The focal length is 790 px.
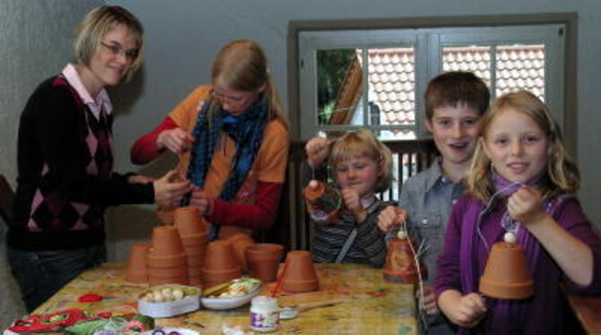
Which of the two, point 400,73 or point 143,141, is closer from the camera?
point 143,141

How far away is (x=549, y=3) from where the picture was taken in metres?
4.23

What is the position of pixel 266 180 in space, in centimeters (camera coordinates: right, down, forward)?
(-12, 5, 274)

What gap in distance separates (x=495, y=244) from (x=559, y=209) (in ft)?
0.79

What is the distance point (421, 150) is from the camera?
9.51ft

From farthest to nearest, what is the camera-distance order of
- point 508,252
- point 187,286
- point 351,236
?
1. point 351,236
2. point 187,286
3. point 508,252

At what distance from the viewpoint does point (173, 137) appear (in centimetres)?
261

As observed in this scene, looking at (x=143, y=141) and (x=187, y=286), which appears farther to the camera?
(x=143, y=141)

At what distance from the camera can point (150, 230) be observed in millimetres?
4562

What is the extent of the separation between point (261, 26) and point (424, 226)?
2.22 m

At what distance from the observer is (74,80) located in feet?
7.85

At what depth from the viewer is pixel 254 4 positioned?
434 cm

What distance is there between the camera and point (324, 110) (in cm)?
451

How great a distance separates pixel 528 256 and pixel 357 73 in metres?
2.77

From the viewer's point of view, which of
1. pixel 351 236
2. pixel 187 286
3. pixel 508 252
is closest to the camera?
pixel 508 252

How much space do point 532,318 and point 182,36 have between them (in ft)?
9.85

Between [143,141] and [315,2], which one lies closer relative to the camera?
[143,141]

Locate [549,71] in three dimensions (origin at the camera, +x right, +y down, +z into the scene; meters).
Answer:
(1.38, -0.53, 4.38)

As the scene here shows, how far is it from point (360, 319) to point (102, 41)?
1.22 metres

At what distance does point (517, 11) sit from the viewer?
14.0 feet

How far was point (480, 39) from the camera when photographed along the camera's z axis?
14.4ft

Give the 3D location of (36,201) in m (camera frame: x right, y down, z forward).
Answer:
(-0.79, 0.10, 2.38)

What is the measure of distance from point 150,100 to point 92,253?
2.05 meters
